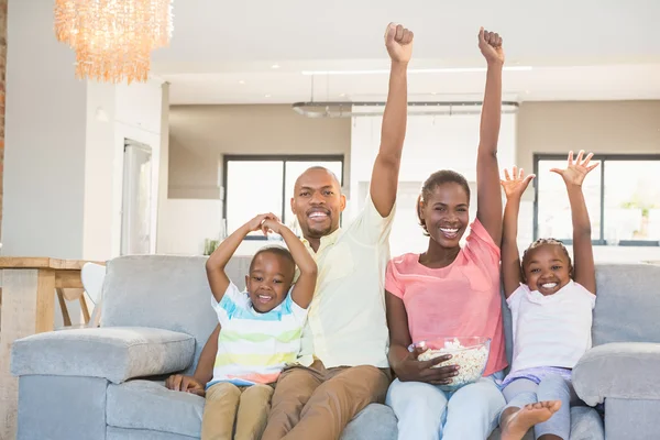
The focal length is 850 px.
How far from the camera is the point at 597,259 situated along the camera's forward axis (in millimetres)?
8844

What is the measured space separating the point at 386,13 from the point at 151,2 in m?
1.88

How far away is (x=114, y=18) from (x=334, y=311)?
9.16ft

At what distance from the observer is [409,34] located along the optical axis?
7.39 feet

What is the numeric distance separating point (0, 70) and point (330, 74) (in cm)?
290

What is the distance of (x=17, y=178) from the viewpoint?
6223mm

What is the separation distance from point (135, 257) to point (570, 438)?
58.9 inches

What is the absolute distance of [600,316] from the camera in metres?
2.35

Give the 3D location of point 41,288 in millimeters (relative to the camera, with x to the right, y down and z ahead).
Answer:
(-1316, 313, 3861)

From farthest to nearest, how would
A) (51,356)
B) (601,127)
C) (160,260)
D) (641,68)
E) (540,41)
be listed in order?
(601,127) → (641,68) → (540,41) → (160,260) → (51,356)

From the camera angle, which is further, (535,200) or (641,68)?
(535,200)

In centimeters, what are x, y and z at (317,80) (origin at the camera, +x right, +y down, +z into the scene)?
(-12, -133, 808)

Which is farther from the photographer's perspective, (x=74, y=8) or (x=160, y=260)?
(x=74, y=8)

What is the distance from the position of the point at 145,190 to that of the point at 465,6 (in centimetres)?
348

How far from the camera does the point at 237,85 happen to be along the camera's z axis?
8352 mm

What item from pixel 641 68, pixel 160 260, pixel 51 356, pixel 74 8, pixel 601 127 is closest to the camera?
pixel 51 356

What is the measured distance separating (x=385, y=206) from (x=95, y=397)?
925 millimetres

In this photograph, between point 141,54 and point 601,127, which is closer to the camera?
point 141,54

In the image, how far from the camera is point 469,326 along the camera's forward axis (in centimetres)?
224

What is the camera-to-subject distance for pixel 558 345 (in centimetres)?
221

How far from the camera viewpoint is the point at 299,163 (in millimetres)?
9727

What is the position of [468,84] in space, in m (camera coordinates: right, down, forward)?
(1.33, -1.31, 8.19)

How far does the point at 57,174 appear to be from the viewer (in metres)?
6.24
